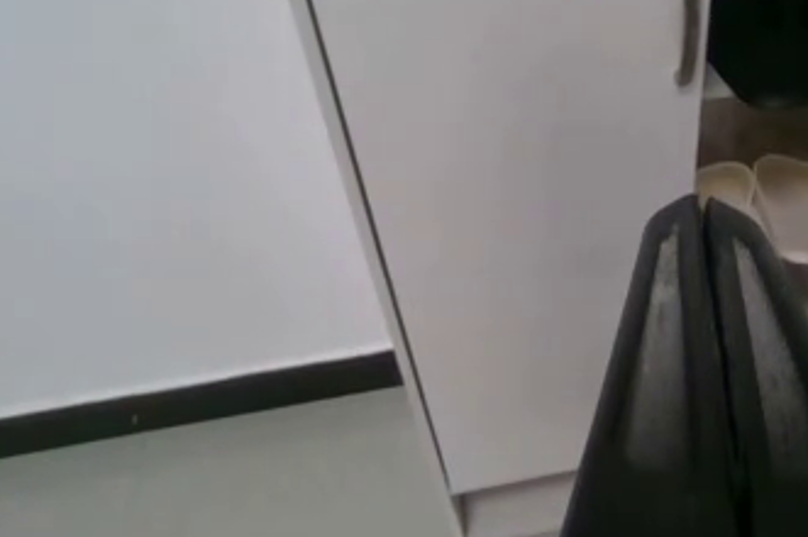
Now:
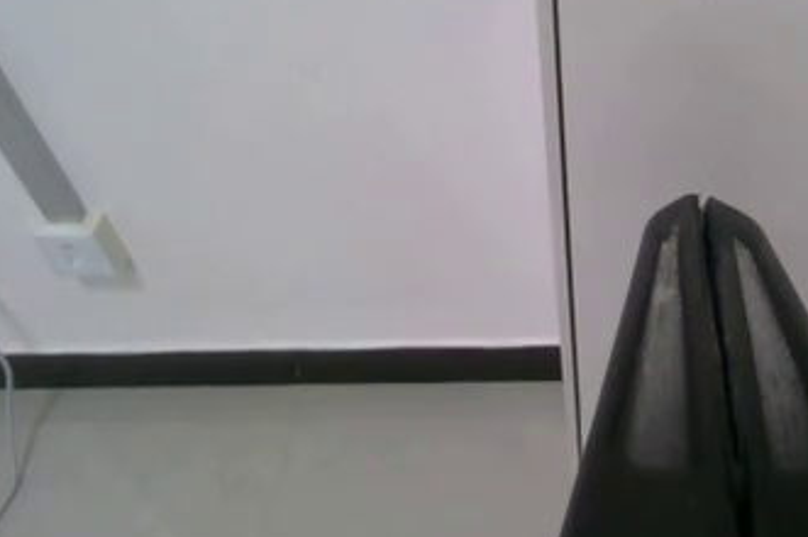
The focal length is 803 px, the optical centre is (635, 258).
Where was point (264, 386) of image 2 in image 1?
[98, 442]
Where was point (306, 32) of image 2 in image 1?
[70, 54]
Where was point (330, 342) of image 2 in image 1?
[164, 383]
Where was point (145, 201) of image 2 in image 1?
out of view
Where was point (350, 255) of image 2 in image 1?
[167, 286]
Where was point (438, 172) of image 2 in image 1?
[247, 185]
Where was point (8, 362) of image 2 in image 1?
out of view
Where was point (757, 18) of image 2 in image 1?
out of view
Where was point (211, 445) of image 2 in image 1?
[43, 514]
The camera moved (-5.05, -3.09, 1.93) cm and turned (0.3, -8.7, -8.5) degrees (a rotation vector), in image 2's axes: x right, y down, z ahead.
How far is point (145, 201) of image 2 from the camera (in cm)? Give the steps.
In image 1: out of view, so can't triangulate
Estimated depth ≈ 98.7 cm
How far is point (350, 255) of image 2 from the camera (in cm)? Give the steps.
In image 1: (167, 286)
Lens distortion: small
Corrected for the turn = (167, 286) rotated by (-0.3, 8.7, 8.5) degrees = (318, 232)
Shift in x = 318 - 350 = -32 px
Pixels from centre = 318 - 635 = -317 px
Depth = (focal length × move right - pixels from centre × move ahead) / shift = (803 × (-5.05) - (-317) × 1.93) / (-32) = (-4055.15 - (-611.81)) / (-32) = -3443.34 / (-32) = 107.6 cm
